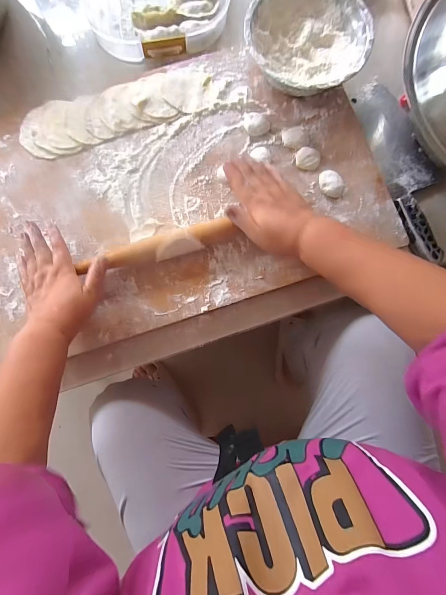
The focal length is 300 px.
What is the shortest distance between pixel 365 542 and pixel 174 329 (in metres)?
0.30

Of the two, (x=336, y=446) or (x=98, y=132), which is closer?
(x=336, y=446)

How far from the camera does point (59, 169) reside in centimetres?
40.6

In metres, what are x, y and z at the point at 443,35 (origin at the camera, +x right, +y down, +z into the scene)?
(0.268, -0.320, 0.380)

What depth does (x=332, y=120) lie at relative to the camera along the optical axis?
0.43 m

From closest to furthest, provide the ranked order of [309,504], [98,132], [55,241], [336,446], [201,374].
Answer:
[309,504], [336,446], [55,241], [98,132], [201,374]

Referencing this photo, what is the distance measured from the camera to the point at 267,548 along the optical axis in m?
0.20

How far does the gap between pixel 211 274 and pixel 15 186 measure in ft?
0.97

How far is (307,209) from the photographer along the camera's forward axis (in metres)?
0.37

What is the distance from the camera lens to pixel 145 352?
41.1 cm

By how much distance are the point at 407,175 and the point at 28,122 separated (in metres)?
0.54

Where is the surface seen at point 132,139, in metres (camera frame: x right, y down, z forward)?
(-0.128, -0.223, 0.418)

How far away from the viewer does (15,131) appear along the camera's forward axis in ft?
1.36

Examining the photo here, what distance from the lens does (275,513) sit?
0.22m

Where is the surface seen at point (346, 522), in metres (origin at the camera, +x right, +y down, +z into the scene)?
(0.076, 0.139, 0.188)

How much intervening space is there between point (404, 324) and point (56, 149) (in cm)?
47.7

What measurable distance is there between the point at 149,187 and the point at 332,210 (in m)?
0.25

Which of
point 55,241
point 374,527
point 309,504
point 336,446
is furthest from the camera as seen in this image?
point 55,241

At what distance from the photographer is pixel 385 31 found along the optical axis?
0.48 metres

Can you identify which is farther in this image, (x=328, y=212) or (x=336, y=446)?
(x=328, y=212)

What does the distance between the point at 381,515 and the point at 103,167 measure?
1.535 feet

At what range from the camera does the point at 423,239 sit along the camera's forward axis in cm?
41.8

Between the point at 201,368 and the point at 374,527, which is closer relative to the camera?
the point at 374,527
